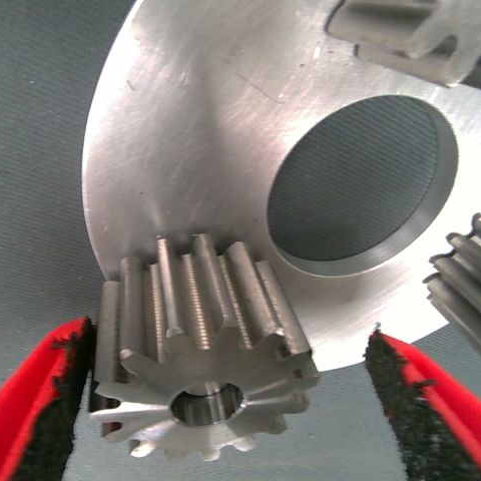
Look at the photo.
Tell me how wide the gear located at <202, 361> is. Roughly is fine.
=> About 4 cm across.
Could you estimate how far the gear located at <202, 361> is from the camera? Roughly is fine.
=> It's about 8 cm away.
